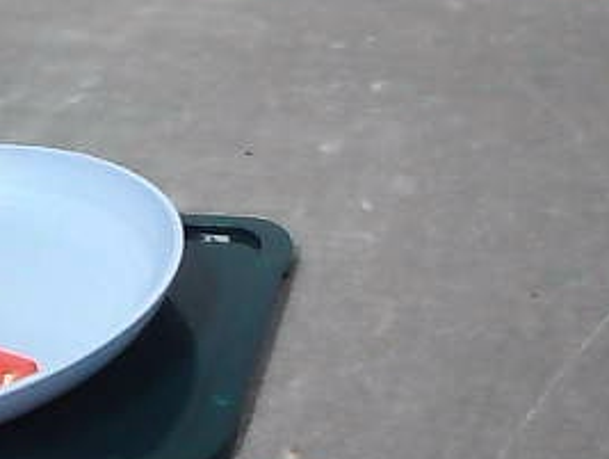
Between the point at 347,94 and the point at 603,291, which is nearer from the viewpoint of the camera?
the point at 603,291

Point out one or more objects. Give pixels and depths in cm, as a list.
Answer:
- dark tray (185, 396): 33.0 cm

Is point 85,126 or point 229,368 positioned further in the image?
point 85,126

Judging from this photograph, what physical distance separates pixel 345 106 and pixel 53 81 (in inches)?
6.74

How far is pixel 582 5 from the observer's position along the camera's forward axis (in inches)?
27.45

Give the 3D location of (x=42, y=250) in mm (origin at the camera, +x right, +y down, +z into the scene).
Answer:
(-103, 8, 403)

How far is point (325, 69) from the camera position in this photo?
606mm

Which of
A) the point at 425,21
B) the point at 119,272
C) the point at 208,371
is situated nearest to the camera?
the point at 208,371

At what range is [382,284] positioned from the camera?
0.400 meters

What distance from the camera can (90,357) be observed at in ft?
1.003

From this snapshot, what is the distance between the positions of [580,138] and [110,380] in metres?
0.283

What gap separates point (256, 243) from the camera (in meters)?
0.416

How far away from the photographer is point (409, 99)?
0.562 meters

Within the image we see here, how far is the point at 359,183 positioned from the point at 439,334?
12.4 cm

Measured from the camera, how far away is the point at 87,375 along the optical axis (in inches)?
12.40

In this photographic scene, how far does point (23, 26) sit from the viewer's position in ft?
2.242

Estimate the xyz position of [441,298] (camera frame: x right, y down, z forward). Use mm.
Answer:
(52, 26, 391)

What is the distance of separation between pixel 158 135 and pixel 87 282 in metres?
0.161
